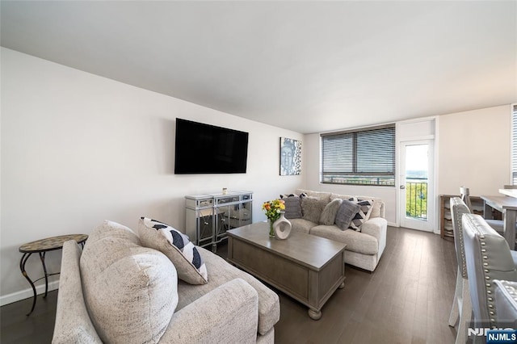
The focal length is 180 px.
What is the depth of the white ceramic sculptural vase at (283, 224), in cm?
219.9
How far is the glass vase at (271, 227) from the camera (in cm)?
227.9
